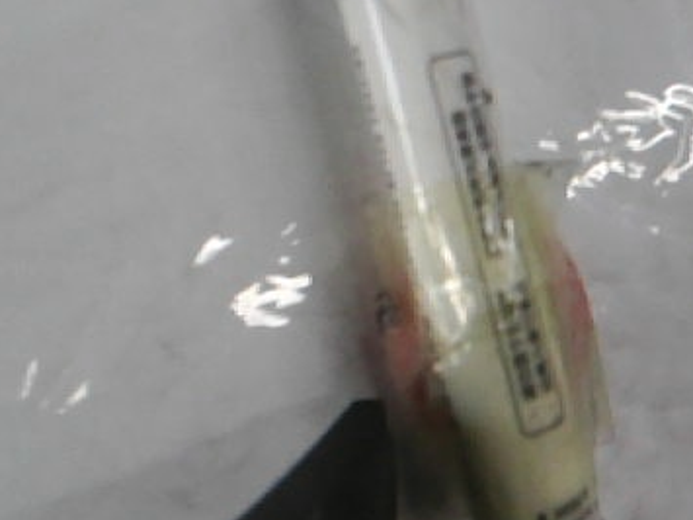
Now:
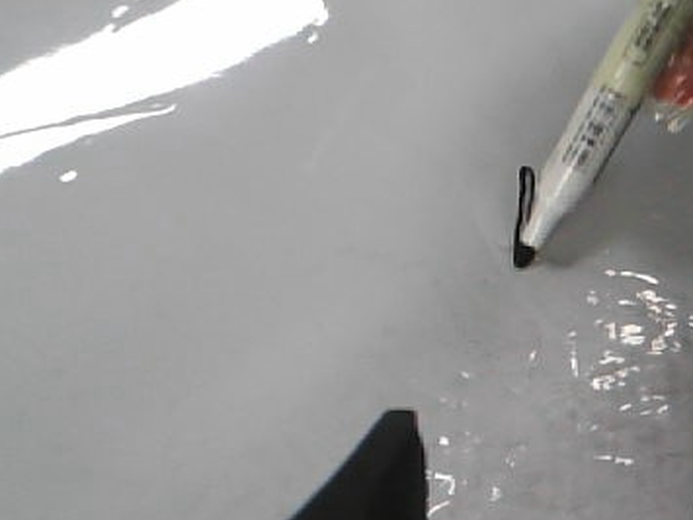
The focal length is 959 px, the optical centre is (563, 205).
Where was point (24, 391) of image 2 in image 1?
out of view
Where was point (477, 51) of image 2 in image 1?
out of view
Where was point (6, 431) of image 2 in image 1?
out of view
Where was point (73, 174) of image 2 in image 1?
out of view
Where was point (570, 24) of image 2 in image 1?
out of view
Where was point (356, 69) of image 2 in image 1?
out of view
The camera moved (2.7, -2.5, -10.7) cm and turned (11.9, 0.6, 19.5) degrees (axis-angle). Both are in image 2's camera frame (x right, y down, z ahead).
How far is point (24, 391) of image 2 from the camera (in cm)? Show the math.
In image 1: out of view, so can't triangulate
Estimated depth ≈ 20.8 cm
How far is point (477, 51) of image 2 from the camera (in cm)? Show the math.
In image 1: out of view, so can't triangulate
Estimated depth ≈ 30.3 cm
